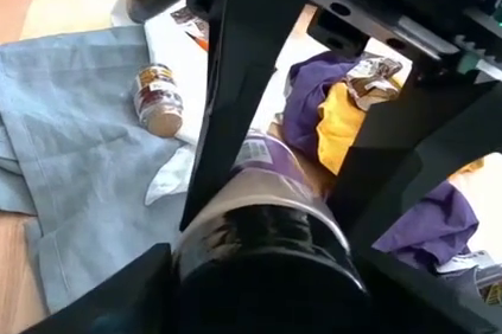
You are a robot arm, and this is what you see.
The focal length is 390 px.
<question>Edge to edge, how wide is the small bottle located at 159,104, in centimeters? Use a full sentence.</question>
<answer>To grasp the small bottle located at 159,104, the gripper must open about 4 centimeters.</answer>
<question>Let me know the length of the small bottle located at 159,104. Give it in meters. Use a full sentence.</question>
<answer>Measured end to end, the small bottle located at 159,104 is approximately 0.07 meters.</answer>
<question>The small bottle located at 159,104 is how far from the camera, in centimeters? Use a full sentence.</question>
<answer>Looking through the camera, the small bottle located at 159,104 is about 32 centimeters away.</answer>
